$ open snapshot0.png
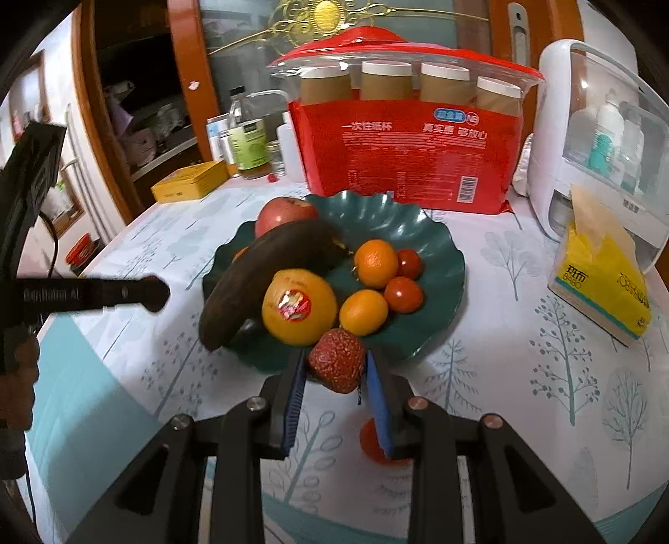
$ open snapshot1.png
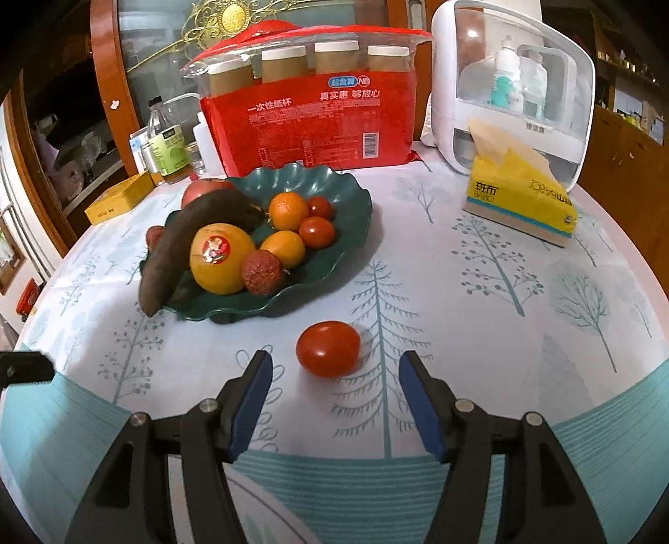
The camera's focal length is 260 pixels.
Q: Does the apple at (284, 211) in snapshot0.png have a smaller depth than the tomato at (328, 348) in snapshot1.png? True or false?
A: false
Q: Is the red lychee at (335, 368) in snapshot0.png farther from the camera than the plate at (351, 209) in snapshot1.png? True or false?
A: false
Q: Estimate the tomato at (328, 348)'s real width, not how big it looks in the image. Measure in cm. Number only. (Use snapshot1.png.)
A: 3.6
